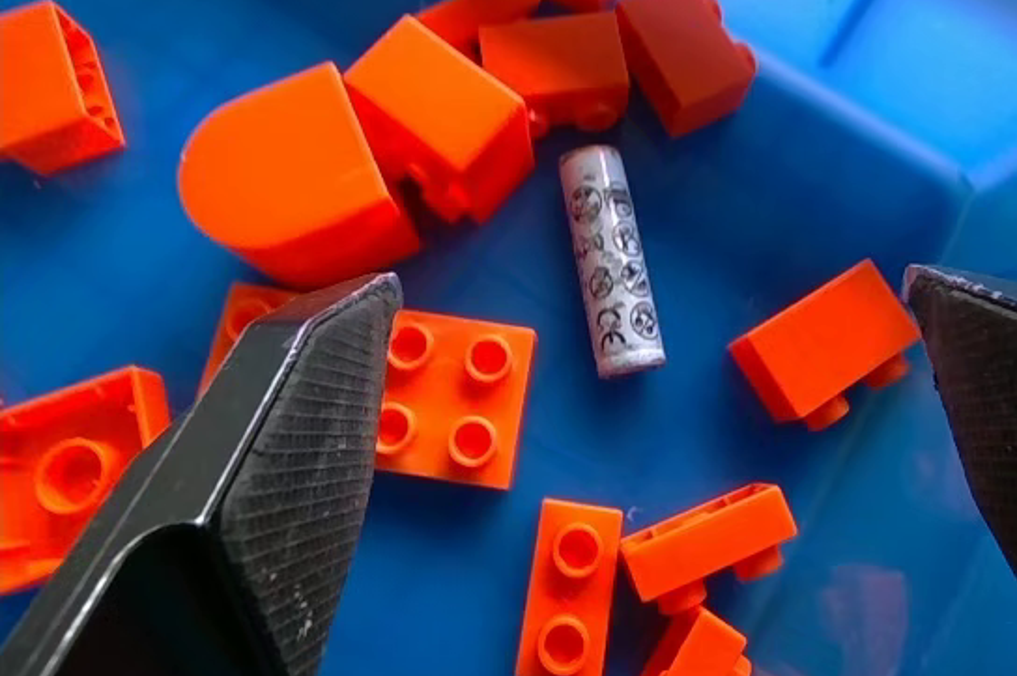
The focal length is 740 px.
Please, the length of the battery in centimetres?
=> approximately 4.9 centimetres
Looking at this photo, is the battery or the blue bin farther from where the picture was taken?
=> the blue bin
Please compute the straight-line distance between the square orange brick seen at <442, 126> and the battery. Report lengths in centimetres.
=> approximately 4.3 centimetres
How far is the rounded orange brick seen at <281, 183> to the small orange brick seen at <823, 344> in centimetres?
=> approximately 10.7 centimetres
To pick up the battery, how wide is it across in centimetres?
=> approximately 1.4 centimetres
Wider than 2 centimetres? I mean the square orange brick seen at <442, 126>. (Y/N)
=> Y
